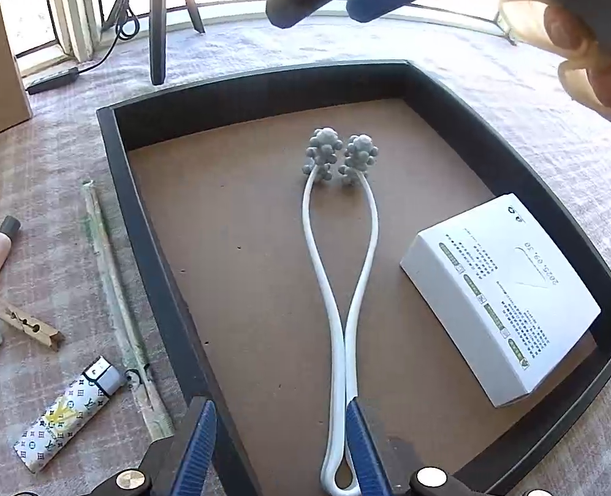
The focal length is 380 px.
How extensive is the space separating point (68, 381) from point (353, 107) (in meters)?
0.343

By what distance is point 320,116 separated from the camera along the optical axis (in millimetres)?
346

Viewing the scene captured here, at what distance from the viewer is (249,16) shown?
48.3 cm

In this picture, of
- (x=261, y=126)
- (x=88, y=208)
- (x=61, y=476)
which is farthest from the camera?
(x=261, y=126)

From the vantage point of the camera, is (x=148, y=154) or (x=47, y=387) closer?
(x=47, y=387)

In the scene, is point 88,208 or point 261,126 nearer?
point 88,208

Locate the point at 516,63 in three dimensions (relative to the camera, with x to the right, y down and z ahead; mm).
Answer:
(423, -388, 611)

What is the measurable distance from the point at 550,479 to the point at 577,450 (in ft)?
0.125

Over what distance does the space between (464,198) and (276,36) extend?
335 millimetres

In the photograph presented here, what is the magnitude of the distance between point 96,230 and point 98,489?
0.702 feet

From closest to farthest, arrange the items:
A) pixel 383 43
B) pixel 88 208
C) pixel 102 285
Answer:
1. pixel 102 285
2. pixel 88 208
3. pixel 383 43

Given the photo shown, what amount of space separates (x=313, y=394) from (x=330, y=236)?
4.34 inches

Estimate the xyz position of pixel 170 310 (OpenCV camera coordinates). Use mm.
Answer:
(-62, 28, 164)

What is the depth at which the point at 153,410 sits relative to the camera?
17.5cm

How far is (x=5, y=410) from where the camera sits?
15.7 centimetres

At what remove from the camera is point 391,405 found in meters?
0.198

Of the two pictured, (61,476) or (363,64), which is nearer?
(61,476)

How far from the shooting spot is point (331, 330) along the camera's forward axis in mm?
214

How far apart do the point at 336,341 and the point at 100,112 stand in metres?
0.241

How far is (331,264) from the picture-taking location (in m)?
0.247

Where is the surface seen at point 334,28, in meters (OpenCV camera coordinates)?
(0.049, -0.339, 0.506)

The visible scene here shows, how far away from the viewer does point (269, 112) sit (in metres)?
0.331

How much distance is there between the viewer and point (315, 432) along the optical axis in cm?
18.3
